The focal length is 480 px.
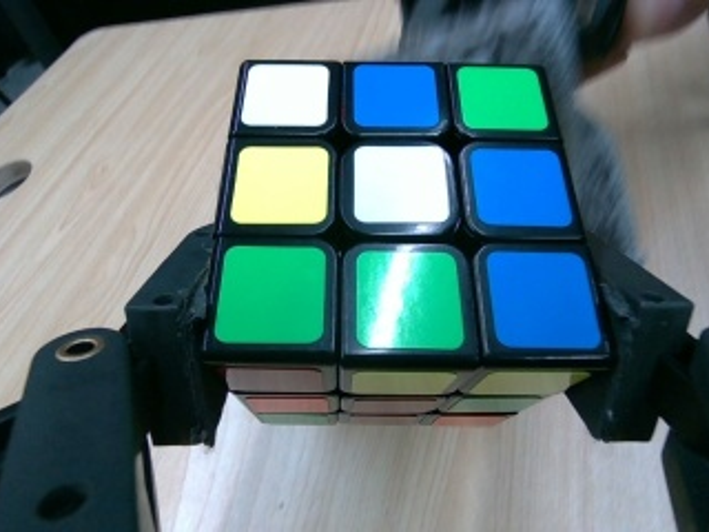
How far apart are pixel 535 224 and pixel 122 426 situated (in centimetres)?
7.0

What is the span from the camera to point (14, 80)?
1.935m

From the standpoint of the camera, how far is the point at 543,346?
75mm

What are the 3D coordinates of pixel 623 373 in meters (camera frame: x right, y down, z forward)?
(0.042, 0.017, 0.074)

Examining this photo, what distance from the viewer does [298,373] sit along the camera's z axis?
0.259 feet

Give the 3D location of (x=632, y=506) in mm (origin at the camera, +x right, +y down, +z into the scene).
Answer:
(97, 84, 166)

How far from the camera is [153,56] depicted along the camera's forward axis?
474 mm

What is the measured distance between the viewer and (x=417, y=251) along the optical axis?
0.082 metres

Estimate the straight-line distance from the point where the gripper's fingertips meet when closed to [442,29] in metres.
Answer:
0.100

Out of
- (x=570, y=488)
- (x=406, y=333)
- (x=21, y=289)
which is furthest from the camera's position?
(x=21, y=289)

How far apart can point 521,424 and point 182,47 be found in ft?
1.508

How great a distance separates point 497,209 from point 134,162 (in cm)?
34.7

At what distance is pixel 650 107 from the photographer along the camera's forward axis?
285 mm

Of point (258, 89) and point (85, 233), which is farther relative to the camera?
point (85, 233)

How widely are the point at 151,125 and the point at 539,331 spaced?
394mm

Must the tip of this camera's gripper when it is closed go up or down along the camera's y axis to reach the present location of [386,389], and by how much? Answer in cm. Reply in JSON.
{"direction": "down", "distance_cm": 2.0}

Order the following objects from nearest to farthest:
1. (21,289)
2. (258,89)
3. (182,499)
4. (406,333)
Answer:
(406,333) → (258,89) → (182,499) → (21,289)

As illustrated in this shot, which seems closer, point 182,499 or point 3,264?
point 182,499

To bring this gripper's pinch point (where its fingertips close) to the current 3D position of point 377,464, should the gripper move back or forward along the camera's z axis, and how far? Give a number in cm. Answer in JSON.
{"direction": "forward", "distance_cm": 8.3}

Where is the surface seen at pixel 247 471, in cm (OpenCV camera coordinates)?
(-4.6, 8.7, 20.4)

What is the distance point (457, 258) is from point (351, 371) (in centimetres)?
2.6

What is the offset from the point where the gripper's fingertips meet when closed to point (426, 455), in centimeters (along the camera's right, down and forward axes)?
(1.9, 7.4, 8.1)

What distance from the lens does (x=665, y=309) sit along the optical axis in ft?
0.231

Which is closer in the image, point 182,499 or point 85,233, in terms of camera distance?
point 182,499

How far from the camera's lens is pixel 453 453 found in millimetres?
190

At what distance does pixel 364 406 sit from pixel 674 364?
0.055 metres

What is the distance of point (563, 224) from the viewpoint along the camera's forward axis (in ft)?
0.277
